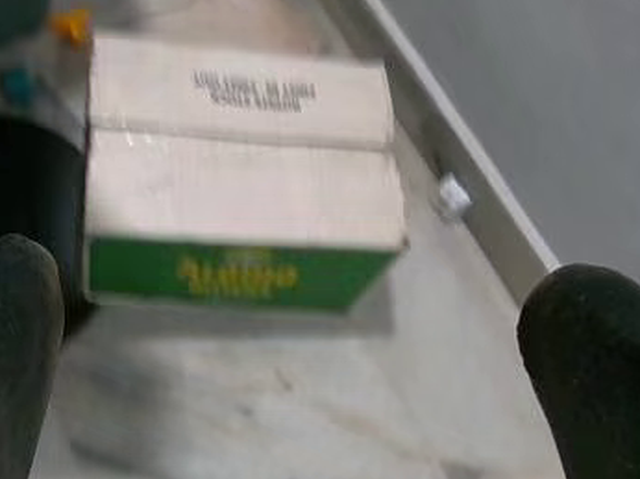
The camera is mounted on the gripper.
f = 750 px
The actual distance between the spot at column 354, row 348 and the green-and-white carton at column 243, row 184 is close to 24 cm.
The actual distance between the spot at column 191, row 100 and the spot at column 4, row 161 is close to 25 cm.
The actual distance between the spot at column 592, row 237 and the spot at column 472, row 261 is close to 15 cm.
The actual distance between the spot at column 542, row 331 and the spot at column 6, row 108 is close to 81 cm.
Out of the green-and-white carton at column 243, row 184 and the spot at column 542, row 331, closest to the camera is the spot at column 542, row 331.
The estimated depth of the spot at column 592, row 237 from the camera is 70 cm.
